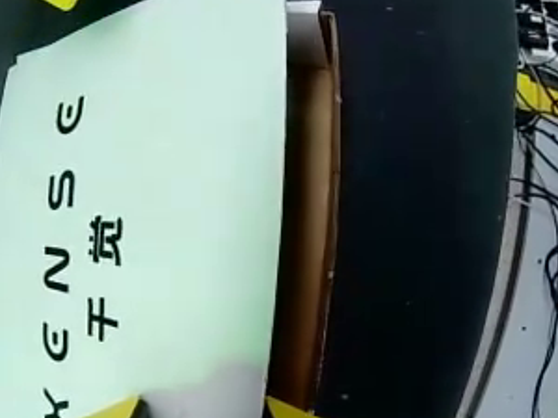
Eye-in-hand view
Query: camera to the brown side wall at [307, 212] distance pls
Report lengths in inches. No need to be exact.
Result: Maybe 5 inches.
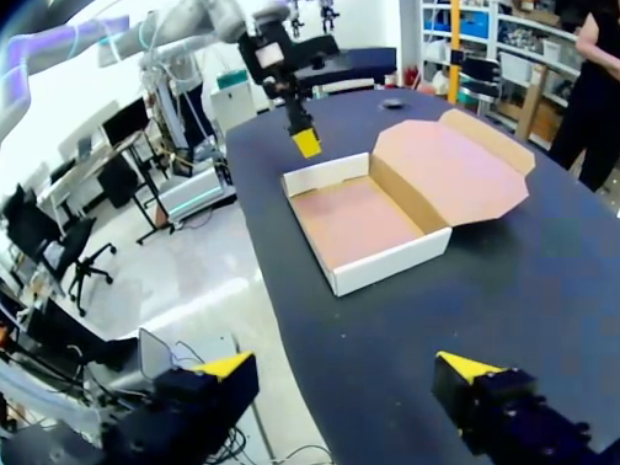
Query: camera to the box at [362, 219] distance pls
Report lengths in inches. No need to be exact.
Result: Maybe 13 inches.
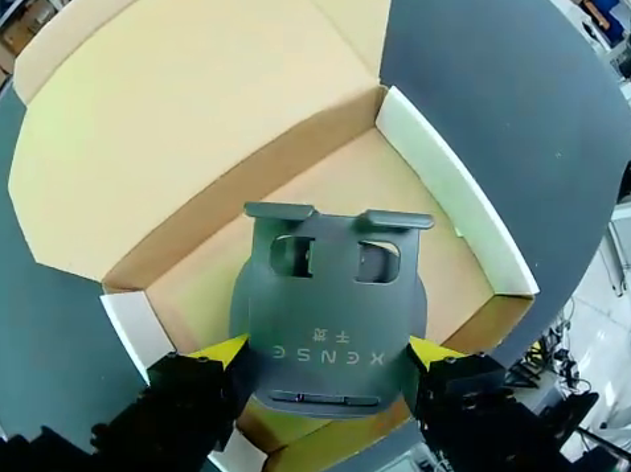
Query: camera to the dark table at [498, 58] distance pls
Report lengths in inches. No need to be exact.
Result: Maybe 7 inches.
